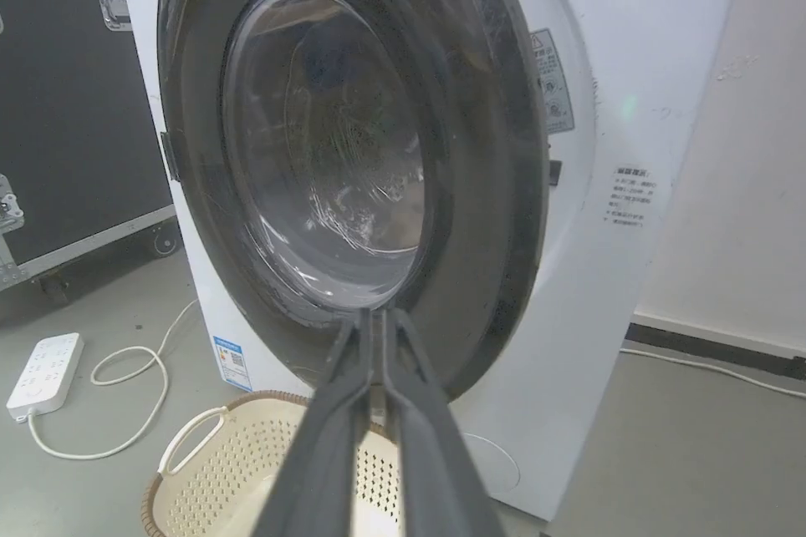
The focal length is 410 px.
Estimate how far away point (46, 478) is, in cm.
65.9
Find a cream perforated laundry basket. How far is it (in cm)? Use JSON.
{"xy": [205, 498], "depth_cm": 55.5}
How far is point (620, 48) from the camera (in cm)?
28.4
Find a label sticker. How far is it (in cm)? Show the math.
Location: (558, 101)
Edges: (543, 29), (561, 131)
Span in pixels = sqrt((561 - 543)**2 + (131 - 29)**2) = 104 px
Real span ~ 8.0 cm
Depth = focal length * real span / span in pixels = 410 * 8.0 / 104 = 31.5 cm
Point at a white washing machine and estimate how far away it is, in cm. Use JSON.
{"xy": [360, 115], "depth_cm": 44.6}
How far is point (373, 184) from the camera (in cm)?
47.9
